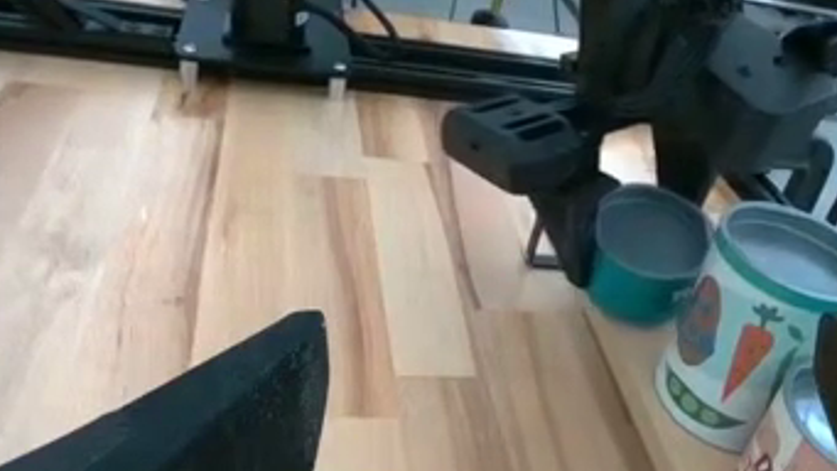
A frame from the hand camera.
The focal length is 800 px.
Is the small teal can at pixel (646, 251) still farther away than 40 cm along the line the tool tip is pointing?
Nope
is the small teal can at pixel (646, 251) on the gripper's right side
Yep
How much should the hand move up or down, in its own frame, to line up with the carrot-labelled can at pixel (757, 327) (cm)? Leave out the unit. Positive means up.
-9.2
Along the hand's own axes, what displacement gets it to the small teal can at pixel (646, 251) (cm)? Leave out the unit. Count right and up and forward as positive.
5.4, -10.0, 25.3
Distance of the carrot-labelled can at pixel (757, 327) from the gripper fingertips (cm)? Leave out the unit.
20.6
